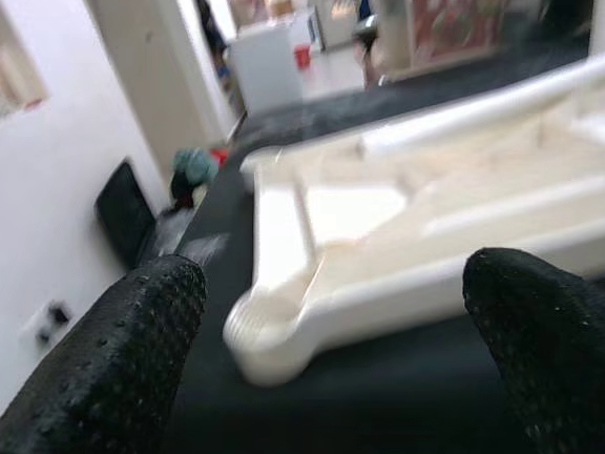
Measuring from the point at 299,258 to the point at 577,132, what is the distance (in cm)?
30.4

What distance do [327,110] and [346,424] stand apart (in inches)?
24.45

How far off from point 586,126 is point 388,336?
31.6 cm

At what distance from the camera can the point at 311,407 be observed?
0.252m

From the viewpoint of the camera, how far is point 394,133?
0.485 meters

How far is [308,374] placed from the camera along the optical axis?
0.264m

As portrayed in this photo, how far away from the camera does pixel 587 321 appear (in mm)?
66

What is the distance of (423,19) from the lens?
913mm

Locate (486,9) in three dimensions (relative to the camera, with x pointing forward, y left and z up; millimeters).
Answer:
(898, -392, 461)

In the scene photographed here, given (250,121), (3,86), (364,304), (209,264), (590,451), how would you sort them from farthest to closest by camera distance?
(3,86)
(250,121)
(209,264)
(364,304)
(590,451)

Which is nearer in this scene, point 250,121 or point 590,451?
point 590,451

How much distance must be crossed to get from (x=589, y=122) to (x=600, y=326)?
461 millimetres

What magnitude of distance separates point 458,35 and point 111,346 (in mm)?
1032

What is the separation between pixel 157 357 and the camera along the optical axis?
0.073m

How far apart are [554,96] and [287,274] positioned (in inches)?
15.50

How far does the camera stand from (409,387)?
24.4 cm

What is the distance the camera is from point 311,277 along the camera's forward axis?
28.5 centimetres

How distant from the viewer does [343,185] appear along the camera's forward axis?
45.1cm

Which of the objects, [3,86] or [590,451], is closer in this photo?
[590,451]

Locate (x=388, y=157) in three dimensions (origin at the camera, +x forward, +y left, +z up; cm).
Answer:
(47.0, -9.5, 7.7)

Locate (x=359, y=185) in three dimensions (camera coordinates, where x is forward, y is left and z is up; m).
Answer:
(0.444, -0.060, 0.043)

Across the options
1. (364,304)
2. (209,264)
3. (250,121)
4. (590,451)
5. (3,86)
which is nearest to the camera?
(590,451)

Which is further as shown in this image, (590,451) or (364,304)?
(364,304)
